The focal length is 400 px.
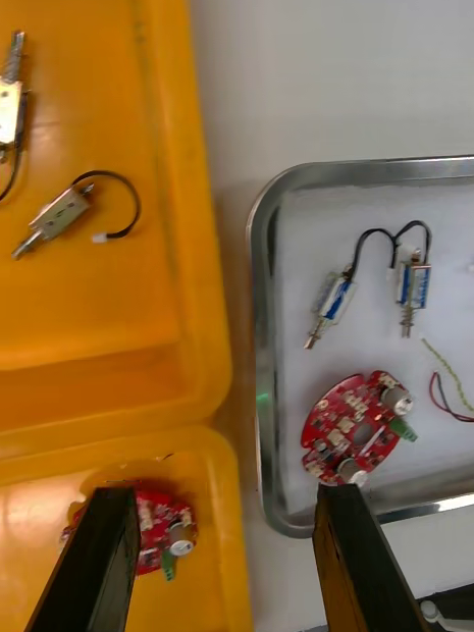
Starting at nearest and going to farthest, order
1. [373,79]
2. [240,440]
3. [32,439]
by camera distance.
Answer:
1. [32,439]
2. [373,79]
3. [240,440]

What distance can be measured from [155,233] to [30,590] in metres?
0.278

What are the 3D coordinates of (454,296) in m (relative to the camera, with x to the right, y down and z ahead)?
(0.156, -0.014, 0.288)

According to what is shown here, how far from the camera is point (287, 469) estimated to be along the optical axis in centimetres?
30.4

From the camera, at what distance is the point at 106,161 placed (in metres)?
0.220

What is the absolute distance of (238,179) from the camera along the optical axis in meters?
0.239

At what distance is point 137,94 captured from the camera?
213 millimetres

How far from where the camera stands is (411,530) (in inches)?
14.09

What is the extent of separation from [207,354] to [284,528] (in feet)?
0.561

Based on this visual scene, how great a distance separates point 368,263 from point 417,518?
0.793 ft

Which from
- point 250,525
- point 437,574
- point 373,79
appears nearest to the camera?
point 373,79

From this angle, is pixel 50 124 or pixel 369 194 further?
pixel 369 194

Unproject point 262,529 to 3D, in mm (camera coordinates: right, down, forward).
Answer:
(20, 171, 322)

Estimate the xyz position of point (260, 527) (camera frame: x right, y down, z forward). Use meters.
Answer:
(0.019, 0.169, 0.321)

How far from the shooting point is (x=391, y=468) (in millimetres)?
323

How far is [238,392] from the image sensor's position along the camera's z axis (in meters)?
0.280

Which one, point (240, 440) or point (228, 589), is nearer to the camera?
point (228, 589)

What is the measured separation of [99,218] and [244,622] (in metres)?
0.272

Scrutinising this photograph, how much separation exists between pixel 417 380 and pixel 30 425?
0.261 meters

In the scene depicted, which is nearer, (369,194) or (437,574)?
(369,194)

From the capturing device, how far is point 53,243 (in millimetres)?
227

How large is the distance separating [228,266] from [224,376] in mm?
81

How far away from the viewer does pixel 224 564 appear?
0.241 meters
